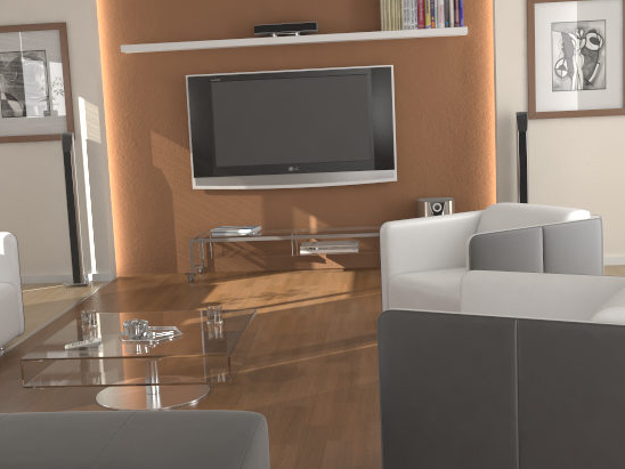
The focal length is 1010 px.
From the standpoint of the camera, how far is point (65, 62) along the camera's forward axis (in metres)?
7.66

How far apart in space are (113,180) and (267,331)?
2701mm

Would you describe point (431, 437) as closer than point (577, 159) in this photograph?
Yes

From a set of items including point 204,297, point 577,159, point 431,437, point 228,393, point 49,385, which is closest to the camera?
point 431,437

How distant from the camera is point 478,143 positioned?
25.5 feet

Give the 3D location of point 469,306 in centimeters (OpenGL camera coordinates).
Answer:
(59, -27, -383)

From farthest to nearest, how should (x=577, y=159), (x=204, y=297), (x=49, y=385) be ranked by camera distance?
(x=577, y=159) → (x=204, y=297) → (x=49, y=385)

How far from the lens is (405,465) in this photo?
3253 millimetres

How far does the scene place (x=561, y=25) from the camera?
7371mm

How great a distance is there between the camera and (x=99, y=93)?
7772mm

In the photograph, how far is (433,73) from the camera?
25.4 ft

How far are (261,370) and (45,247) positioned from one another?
3431 millimetres

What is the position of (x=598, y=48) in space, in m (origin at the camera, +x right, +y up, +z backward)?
(2.07, 1.35, -7.37)

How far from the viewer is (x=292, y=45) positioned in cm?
779

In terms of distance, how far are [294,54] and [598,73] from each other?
2259 millimetres

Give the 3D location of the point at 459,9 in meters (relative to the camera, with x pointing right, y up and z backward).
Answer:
(1.08, 1.66, -7.50)

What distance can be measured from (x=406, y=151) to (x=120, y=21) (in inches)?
96.1

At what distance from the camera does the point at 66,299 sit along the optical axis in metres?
7.18

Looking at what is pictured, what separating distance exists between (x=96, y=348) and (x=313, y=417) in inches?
39.0

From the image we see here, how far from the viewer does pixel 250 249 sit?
7972 millimetres

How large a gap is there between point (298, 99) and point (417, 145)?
0.99 metres

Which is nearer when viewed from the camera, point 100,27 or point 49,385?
point 49,385

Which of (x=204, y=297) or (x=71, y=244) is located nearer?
(x=204, y=297)
